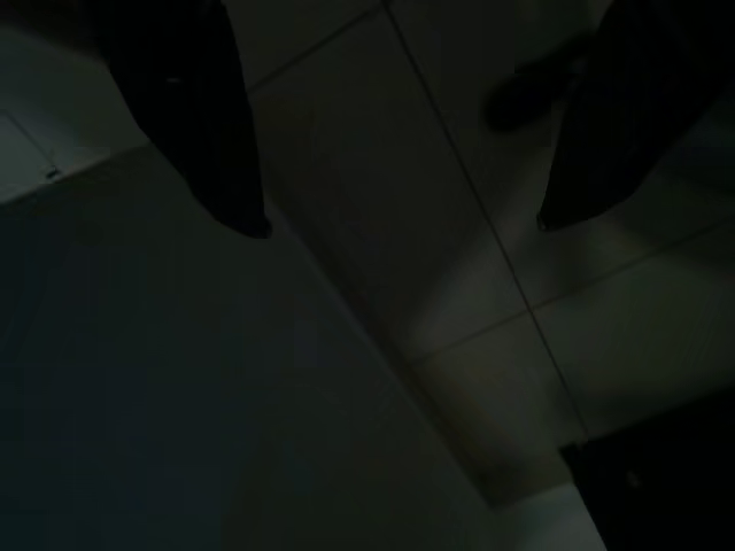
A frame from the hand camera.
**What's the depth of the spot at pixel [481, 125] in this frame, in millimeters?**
646

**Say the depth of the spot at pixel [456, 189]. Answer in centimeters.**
70.8

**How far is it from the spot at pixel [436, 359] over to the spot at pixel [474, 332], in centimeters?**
9.1

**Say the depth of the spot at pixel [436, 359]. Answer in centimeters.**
86.8

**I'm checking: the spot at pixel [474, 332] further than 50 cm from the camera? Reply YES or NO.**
YES

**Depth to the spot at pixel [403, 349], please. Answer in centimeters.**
86.4

